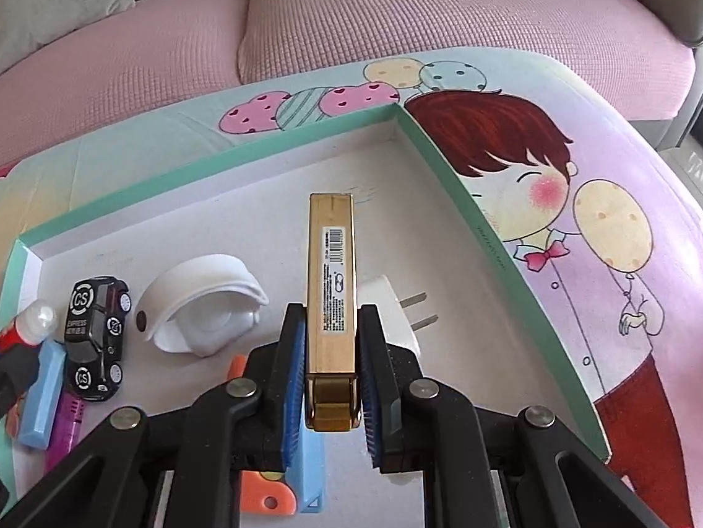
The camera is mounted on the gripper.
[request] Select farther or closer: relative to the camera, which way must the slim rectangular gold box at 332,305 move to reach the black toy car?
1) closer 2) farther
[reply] 2
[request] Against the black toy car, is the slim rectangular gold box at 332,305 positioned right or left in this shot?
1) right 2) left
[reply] 1
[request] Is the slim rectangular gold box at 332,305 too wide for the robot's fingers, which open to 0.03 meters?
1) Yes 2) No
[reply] 2
